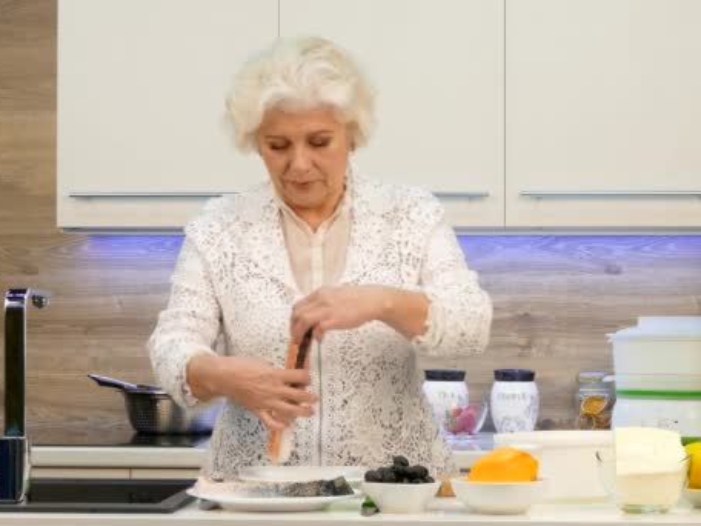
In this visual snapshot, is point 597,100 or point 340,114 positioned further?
point 597,100

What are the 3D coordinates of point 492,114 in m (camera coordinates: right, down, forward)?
(0.35, -0.37, 3.57)

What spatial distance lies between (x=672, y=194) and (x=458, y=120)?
55 cm

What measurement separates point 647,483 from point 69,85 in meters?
2.12

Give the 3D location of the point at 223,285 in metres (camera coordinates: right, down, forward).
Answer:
(-0.23, 0.04, 2.59)

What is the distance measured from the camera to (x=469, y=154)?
3.57 meters

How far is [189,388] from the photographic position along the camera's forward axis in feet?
7.73

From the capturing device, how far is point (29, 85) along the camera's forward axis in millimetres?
4024

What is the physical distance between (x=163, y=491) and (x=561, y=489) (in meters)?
0.65

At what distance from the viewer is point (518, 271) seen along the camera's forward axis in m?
3.94

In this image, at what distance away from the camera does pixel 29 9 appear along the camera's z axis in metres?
4.03

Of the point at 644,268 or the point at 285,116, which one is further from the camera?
the point at 644,268

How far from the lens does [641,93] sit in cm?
356

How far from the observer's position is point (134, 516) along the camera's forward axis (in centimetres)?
197

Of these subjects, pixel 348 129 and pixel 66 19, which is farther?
pixel 66 19

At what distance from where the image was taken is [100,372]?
4.02m

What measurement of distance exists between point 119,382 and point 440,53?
1.16 m

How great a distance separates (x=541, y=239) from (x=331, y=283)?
145cm

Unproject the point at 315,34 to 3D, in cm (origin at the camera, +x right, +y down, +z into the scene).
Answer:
(-9, -56, 358)

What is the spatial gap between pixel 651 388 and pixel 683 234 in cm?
49

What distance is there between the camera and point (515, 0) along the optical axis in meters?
3.57
